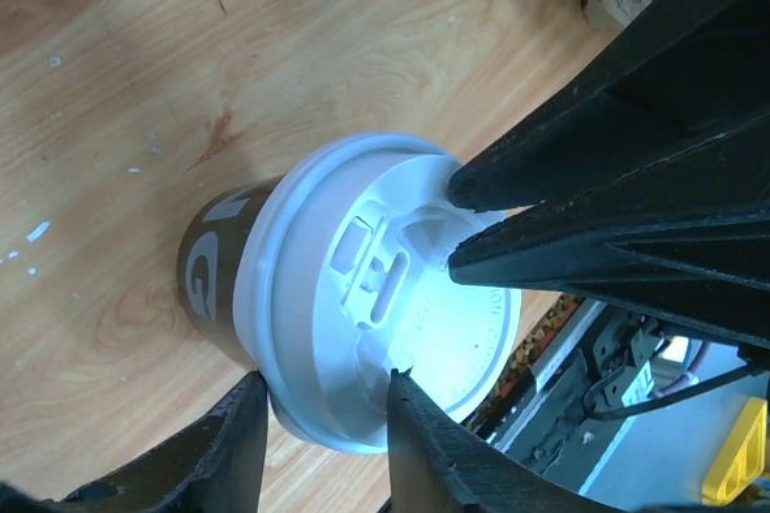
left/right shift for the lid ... Right 0.011 meters
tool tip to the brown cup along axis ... 0.060 meters
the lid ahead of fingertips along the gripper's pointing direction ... 0.007 meters
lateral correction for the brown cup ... Left 0.037 meters
